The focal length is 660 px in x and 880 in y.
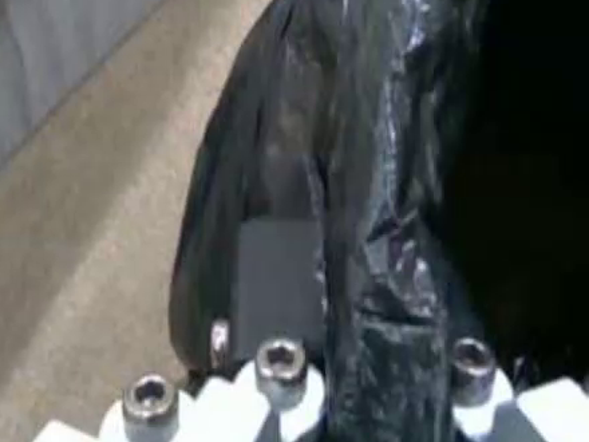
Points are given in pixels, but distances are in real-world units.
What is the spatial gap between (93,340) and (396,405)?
45.4 cm

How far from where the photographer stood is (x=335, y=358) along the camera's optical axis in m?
0.095

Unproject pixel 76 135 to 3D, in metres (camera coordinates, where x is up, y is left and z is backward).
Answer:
(0.059, 0.202, -0.601)

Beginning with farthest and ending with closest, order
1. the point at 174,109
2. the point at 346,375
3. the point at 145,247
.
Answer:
the point at 174,109 → the point at 145,247 → the point at 346,375

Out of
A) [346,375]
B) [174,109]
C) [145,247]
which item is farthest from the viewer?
[174,109]

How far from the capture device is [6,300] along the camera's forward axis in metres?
0.520

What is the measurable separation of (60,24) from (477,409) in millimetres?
543

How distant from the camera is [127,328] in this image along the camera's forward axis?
51.3 centimetres

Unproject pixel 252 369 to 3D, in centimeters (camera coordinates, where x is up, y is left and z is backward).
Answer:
(-1.6, 0.6, -9.5)

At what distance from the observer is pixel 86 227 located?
55.5 centimetres

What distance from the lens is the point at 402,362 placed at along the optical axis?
0.091 metres

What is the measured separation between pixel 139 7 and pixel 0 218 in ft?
0.688

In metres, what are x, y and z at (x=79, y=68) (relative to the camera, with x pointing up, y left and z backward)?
(0.108, 0.203, -0.611)

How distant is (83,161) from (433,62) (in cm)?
53.0

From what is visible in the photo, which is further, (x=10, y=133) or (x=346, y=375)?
(x=10, y=133)

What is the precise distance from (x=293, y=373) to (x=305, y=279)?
0.015 meters

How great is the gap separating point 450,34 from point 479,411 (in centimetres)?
4.4

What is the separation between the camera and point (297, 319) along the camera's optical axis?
0.101 m

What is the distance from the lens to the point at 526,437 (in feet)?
0.276

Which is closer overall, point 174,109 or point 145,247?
point 145,247

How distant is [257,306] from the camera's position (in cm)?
10.3

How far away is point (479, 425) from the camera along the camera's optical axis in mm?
94

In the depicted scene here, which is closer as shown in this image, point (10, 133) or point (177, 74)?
point (10, 133)
